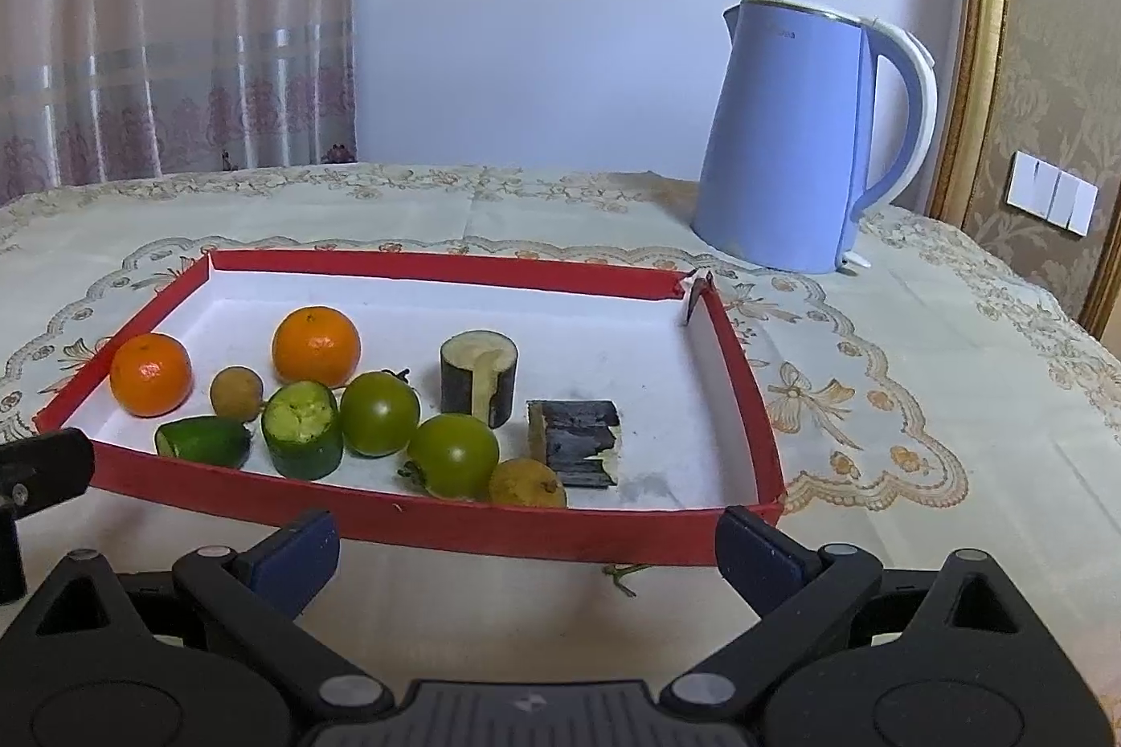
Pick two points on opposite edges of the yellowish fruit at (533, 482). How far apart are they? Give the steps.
Physical size ≈ 2.6 cm
Opposite edges: (489, 482), (560, 482)
Apparent size = 560 - 489 = 71 px
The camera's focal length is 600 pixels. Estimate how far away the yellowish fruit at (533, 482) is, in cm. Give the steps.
Distance = focal length * physical size / apparent size = 600 * 2.6 / 71 = 22.0 cm
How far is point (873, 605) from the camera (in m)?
0.078
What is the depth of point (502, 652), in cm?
18.1
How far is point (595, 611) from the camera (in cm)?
19.7
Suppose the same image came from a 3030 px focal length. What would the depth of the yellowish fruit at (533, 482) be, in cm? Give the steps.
Distance = focal length * physical size / apparent size = 3030 * 2.6 / 71 = 111.0 cm
